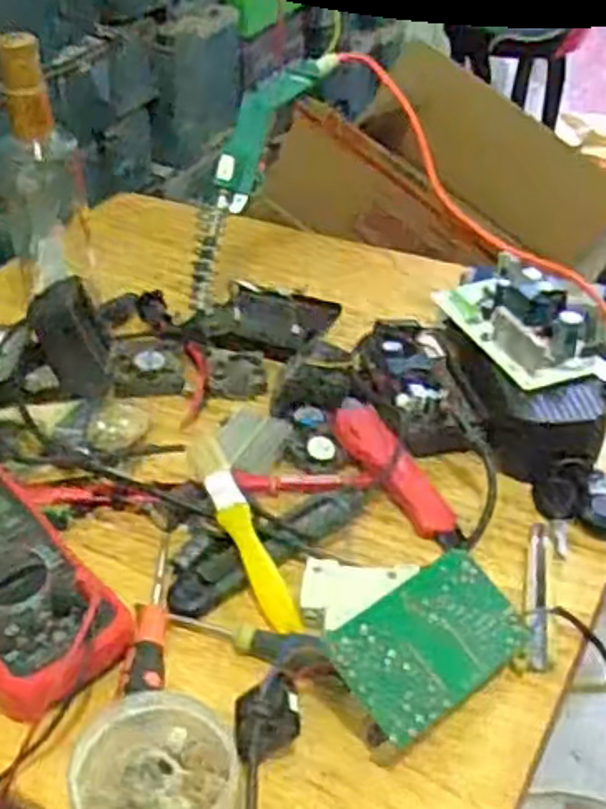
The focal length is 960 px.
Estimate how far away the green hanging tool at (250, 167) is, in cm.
84.0
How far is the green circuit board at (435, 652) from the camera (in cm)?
56.5
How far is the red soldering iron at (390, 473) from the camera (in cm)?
69.9
